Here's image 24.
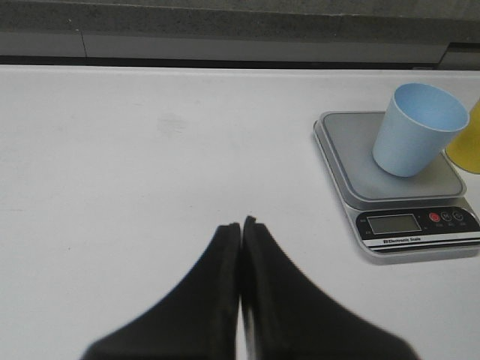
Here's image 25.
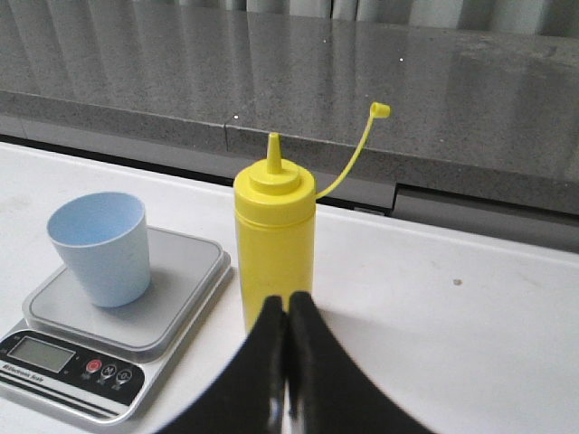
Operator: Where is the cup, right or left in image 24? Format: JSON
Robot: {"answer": "right"}
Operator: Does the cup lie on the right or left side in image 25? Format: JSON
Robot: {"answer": "left"}
